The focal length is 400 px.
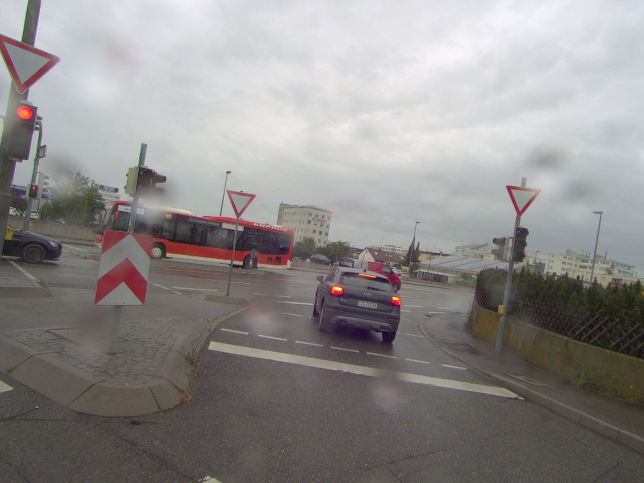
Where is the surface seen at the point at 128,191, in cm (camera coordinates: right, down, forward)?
(-409, -101, 860)

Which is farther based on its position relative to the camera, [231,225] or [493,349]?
[231,225]

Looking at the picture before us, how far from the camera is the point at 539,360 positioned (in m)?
8.50

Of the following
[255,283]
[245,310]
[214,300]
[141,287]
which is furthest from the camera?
[255,283]

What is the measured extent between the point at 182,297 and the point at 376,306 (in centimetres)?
546

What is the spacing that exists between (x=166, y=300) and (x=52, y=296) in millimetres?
2422

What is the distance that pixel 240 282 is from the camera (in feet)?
60.5

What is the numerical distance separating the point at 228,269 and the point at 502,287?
53.2ft

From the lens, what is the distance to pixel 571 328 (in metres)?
7.83

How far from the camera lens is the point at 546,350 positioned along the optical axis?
27.4ft

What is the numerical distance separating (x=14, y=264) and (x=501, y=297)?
48.4 ft

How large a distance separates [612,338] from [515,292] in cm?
340

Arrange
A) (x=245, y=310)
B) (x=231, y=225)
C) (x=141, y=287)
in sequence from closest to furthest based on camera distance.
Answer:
(x=141, y=287) → (x=245, y=310) → (x=231, y=225)

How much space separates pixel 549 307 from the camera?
8.75 metres

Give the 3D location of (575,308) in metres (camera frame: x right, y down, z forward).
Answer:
(5.41, 1.37, 8.23)

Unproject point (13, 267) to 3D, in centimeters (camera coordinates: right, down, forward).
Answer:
(-867, 72, 1150)

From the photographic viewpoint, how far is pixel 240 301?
11.0 m

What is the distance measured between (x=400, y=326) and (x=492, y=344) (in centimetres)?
421

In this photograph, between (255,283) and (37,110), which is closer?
(37,110)

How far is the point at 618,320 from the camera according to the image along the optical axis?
684 centimetres

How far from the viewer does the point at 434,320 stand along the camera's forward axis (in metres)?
15.7

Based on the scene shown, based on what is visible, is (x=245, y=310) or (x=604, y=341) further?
(x=245, y=310)

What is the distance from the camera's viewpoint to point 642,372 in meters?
6.27
